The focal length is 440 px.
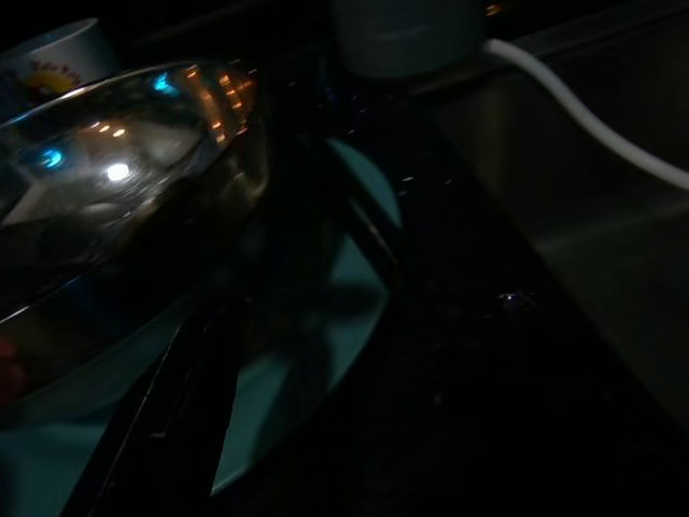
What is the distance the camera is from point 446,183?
0.224 meters

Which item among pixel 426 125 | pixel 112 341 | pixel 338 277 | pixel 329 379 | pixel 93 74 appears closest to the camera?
pixel 112 341

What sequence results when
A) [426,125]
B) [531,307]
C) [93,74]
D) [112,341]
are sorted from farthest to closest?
[93,74], [426,125], [112,341], [531,307]

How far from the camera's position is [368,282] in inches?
6.81

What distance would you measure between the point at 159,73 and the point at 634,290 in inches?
16.78

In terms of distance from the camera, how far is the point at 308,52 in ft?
1.380

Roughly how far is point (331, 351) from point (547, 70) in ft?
1.044

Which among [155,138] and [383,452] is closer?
[383,452]

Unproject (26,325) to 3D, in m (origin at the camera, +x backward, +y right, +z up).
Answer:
(-0.106, -0.077, -0.017)

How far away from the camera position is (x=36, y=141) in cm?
20.8

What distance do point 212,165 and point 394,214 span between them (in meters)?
0.096

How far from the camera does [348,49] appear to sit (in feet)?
1.114

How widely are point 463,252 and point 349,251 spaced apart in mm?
48

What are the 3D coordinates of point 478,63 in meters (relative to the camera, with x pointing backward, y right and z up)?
(-0.354, 0.105, 0.155)

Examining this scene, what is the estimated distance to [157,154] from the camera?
19.6 centimetres

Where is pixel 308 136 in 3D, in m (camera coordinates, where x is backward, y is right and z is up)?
(-0.278, -0.025, 0.075)

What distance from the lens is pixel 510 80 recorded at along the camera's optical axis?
35.7 cm

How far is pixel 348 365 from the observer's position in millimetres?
148

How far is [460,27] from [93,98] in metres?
0.246

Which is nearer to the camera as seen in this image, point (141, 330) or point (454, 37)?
point (141, 330)

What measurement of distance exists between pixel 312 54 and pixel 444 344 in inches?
13.65

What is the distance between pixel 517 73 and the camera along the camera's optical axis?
356 millimetres

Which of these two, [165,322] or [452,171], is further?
[452,171]
